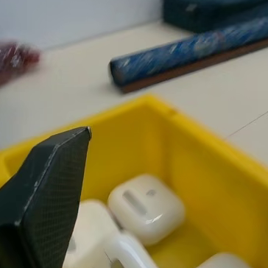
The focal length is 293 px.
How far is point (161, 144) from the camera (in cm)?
22.1
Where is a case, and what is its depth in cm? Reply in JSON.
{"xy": [145, 207], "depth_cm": 20.6}
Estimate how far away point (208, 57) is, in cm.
47.3
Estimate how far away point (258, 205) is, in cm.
15.7
